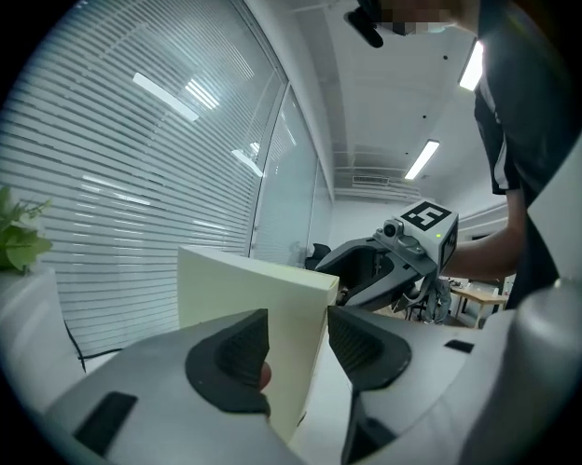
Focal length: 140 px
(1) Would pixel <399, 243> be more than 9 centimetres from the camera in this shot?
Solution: Yes
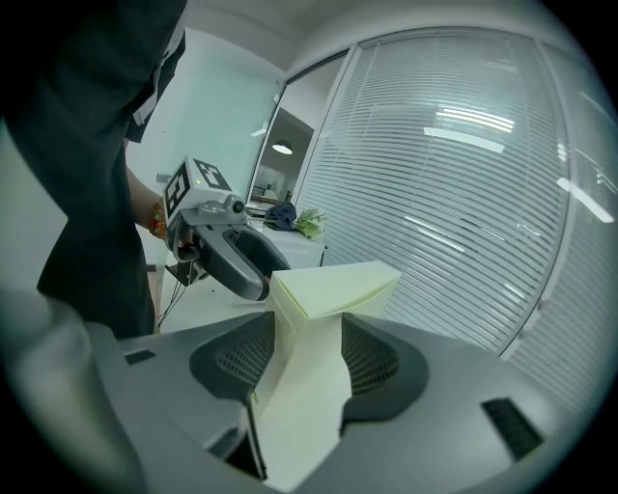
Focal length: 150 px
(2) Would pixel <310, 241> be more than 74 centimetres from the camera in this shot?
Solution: No
